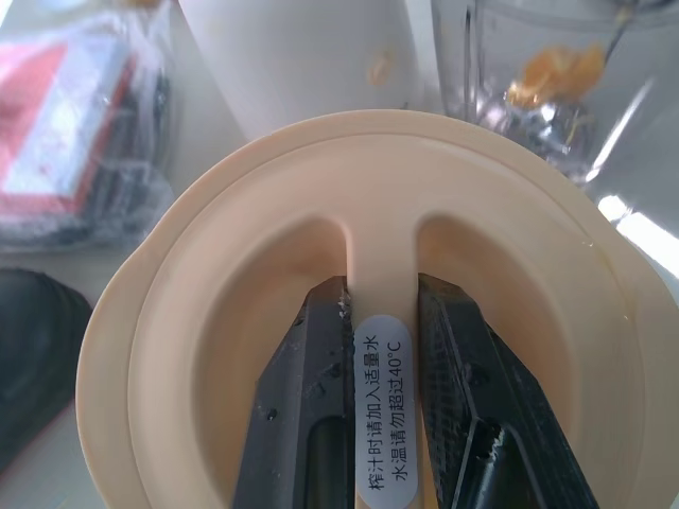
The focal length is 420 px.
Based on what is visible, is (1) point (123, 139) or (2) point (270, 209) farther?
(1) point (123, 139)

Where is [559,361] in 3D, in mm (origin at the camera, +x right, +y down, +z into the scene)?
(49, 23, 91)

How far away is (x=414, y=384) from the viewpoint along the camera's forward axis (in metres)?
0.085

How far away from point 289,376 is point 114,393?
0.159 feet

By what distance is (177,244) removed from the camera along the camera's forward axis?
0.313ft

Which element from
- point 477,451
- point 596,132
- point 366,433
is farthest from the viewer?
point 596,132

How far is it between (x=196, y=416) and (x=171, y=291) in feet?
0.092

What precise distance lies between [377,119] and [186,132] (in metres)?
0.288

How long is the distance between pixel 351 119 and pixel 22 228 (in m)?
0.331

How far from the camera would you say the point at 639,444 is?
83 mm

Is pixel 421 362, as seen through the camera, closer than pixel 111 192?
Yes

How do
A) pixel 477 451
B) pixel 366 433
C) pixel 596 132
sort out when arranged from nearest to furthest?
1. pixel 477 451
2. pixel 366 433
3. pixel 596 132

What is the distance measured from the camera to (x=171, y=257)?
95 mm

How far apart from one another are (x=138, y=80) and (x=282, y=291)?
30.3cm

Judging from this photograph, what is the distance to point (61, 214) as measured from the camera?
30.7cm

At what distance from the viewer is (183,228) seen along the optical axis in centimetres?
9.7

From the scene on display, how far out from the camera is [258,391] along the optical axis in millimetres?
65

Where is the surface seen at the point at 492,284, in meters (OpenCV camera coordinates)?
(0.038, 0.007, 0.103)

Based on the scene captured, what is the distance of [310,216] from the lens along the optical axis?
0.098 metres

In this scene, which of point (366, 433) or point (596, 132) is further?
point (596, 132)

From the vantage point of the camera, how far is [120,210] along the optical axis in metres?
0.317

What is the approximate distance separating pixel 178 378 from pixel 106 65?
30.8 centimetres

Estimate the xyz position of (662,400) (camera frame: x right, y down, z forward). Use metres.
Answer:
(0.067, 0.030, 0.085)
